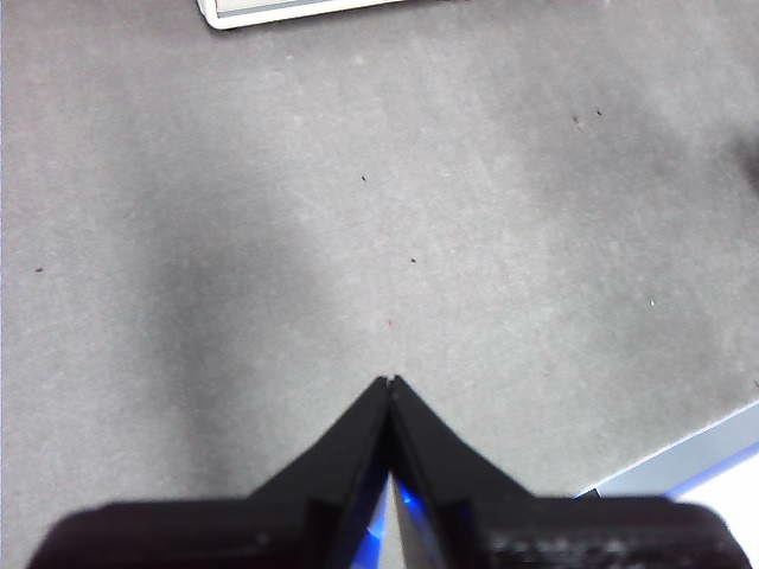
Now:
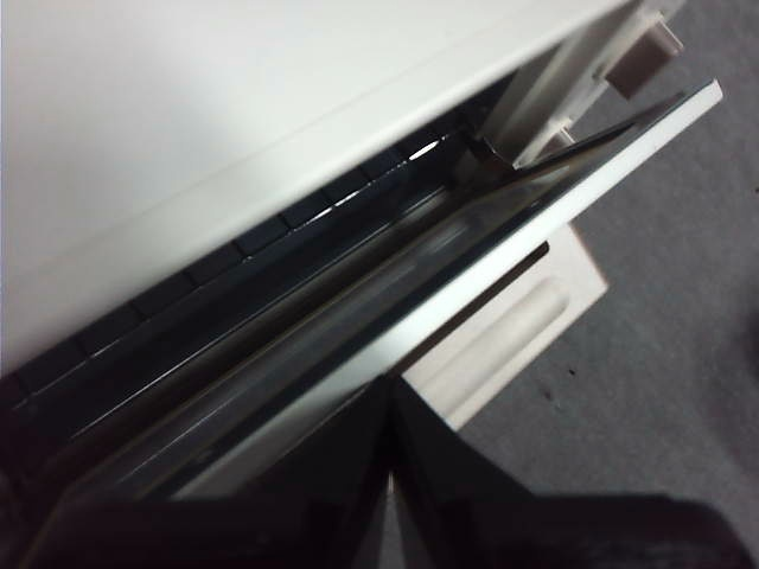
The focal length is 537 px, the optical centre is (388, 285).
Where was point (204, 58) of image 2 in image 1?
out of view
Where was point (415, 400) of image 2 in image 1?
on the gripper
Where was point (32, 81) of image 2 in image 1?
out of view
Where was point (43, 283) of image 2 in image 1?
out of view
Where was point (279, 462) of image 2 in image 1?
on the gripper
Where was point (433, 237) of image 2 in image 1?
out of view
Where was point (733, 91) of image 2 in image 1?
out of view
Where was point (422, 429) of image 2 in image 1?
on the gripper
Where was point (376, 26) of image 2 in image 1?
out of view
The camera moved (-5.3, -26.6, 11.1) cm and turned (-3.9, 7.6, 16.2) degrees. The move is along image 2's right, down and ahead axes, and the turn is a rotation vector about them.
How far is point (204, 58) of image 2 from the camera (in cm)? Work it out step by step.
In image 1: out of view, so can't triangulate
Estimated depth ≈ 12.9 cm
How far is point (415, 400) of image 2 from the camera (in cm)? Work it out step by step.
In image 1: it moves with the camera, so can't triangulate
Estimated depth ≈ 11.4 cm
